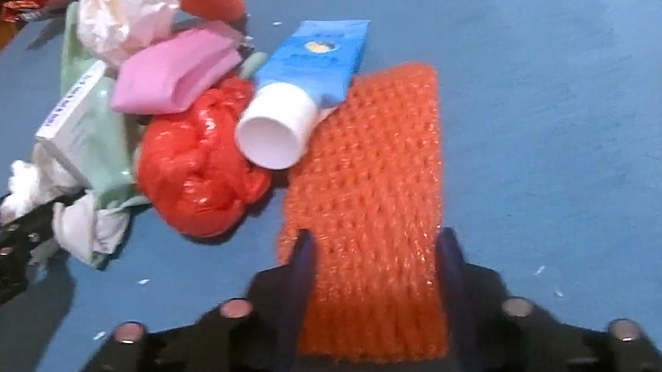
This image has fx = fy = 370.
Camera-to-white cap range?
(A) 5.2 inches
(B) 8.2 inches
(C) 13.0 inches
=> A
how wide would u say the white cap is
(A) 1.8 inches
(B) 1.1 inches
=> B
